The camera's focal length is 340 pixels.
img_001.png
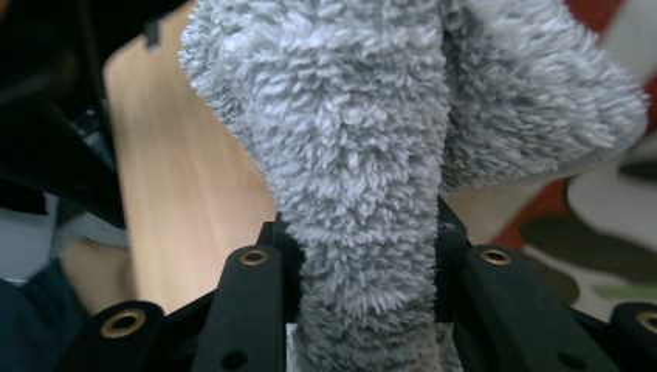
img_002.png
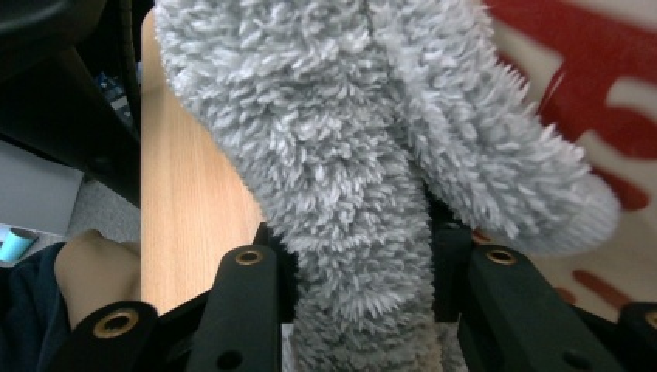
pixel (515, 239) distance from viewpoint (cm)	7
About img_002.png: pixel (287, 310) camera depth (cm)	8
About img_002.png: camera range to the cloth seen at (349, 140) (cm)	7
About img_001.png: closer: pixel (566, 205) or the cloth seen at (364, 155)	cloth seen at (364, 155)
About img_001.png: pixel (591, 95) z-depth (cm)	7
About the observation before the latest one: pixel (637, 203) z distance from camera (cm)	19
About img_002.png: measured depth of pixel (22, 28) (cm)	17
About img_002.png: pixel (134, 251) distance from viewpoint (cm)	24
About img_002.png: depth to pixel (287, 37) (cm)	6
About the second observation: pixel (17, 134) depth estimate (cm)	25
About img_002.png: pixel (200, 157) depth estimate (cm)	24
